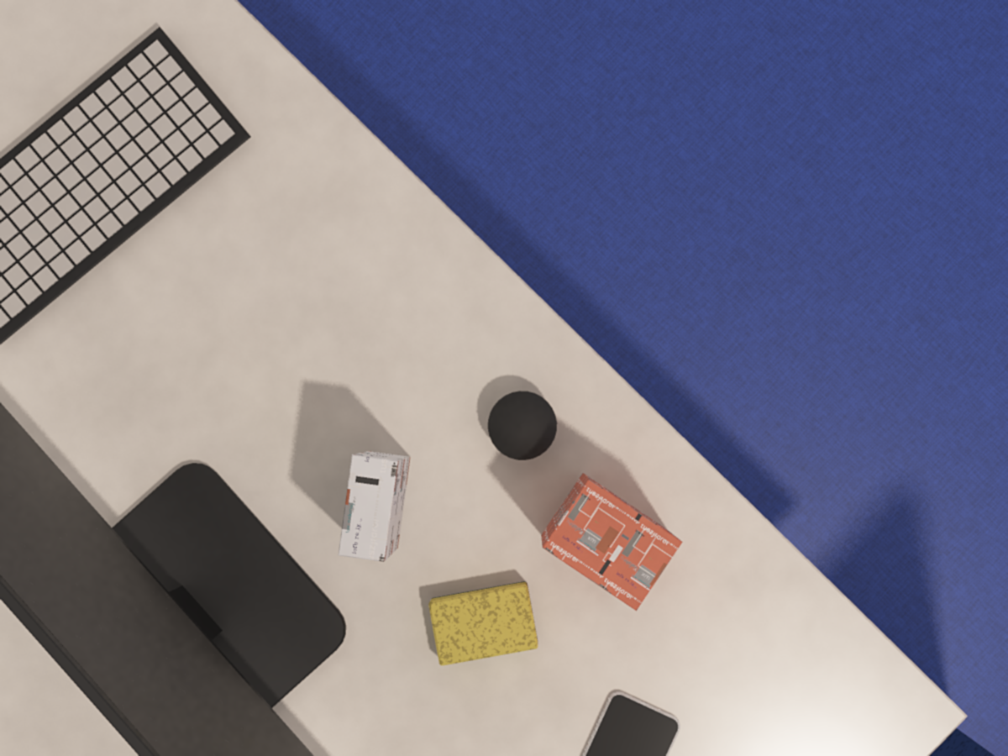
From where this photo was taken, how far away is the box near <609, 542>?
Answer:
Its depth is about 1.54 m.
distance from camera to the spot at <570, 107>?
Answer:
Somewhere near 2.40 m.
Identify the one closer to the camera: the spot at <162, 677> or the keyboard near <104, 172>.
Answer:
The spot at <162, 677>, it seems.
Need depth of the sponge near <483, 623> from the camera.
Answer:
Around 1.67 m.
